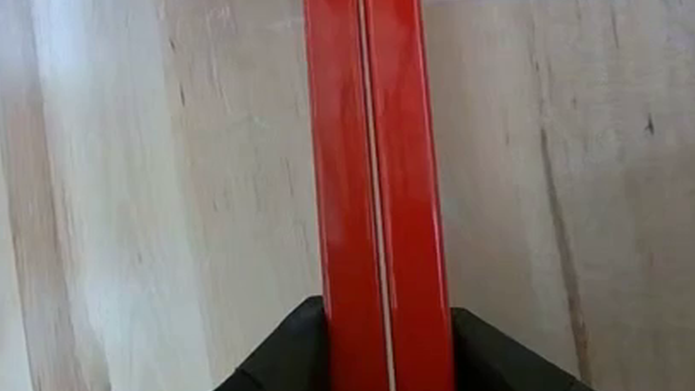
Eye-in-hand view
Say the depth of point (318, 87). (in cm) Just the number.
Answer: 9.2
Who is nearer to the camera, point (197, 157) or point (398, 367)?
Answer: point (398, 367)
How far is point (675, 352) from where the picture was taken (cm)? Just the number.
Answer: 9.5
Find the depth of point (36, 171). (in cm) Just the number.
Answer: 19.4
Checking: how far is point (318, 87) from point (190, 357) (cm)? Just the number.
Answer: 9.8
